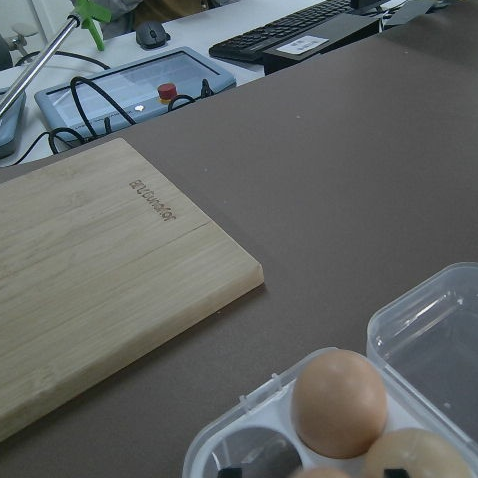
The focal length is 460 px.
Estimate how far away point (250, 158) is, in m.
0.444
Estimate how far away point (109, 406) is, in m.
0.258
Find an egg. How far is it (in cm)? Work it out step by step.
Location: (338, 398)
Opposite edges: (339, 350), (339, 458)
Apparent span = 458 - 350 = 108 px
Real span ≈ 4.4 cm
Distance = focal length * real span / apparent span = 460 * 4.4 / 108 = 18.7 cm
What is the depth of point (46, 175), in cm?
41.2
